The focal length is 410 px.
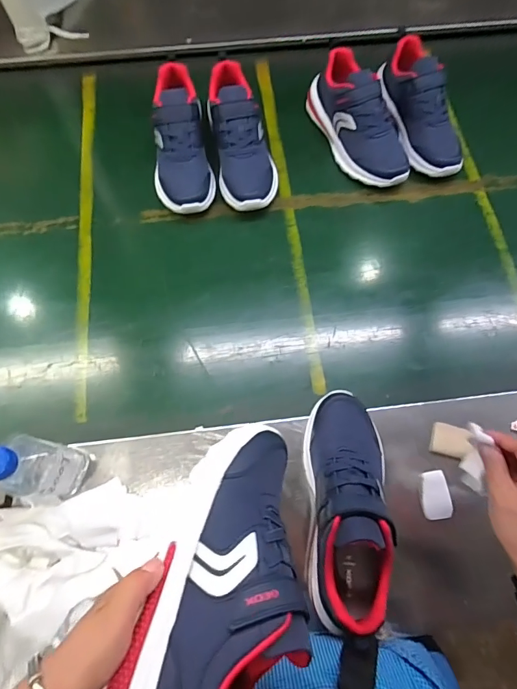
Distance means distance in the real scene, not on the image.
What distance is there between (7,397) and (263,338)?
15.11 inches

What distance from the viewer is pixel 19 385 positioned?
60.2 centimetres

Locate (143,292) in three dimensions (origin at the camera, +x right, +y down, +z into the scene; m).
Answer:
(-0.184, -0.082, 0.654)

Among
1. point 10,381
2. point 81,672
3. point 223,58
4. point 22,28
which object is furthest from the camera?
point 22,28

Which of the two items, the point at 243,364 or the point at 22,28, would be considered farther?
the point at 22,28

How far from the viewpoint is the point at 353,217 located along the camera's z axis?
2.334ft

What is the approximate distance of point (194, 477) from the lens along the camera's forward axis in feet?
1.144

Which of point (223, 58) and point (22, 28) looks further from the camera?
point (22, 28)

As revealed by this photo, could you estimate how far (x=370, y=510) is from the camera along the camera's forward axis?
420mm

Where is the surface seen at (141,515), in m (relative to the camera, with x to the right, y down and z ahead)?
(-0.148, 0.216, 0.516)

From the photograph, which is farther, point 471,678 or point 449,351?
point 471,678

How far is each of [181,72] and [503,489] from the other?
0.758 meters

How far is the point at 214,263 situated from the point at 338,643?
0.532 meters

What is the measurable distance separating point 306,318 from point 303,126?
42.0 centimetres

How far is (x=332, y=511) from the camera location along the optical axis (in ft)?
1.401

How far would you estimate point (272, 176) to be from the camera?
27.47 inches

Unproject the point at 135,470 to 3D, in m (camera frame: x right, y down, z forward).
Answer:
(-0.162, 0.165, 0.537)

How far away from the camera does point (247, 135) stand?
66.5cm

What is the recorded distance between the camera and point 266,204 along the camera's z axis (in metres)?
0.682

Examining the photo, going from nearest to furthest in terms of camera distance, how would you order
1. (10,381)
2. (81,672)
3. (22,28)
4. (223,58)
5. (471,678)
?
(81,672) < (10,381) < (223,58) < (22,28) < (471,678)

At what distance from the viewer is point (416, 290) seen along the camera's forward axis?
653 millimetres

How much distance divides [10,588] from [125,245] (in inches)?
19.57

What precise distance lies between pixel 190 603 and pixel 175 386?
34.6 cm
